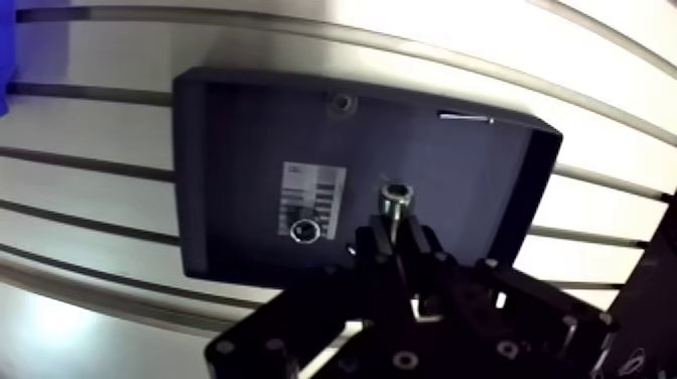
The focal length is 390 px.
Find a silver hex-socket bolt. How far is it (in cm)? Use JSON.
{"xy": [395, 199], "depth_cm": 15.9}
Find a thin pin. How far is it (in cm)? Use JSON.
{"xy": [450, 116], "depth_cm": 20.5}
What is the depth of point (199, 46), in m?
0.192
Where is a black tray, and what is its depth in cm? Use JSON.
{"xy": [243, 151], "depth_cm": 21.7}
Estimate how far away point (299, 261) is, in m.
0.253
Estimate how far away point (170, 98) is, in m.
0.211
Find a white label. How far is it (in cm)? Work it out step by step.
Location: (311, 197)
Endpoints: (280, 197), (339, 204)
Apparent span = sqrt((339 - 280)**2 + (204 - 197)**2) = 59 px
Real span ~ 3.6 cm
Distance from the camera = focal length * real span / apparent span = 390 * 3.6 / 59 = 23.8 cm
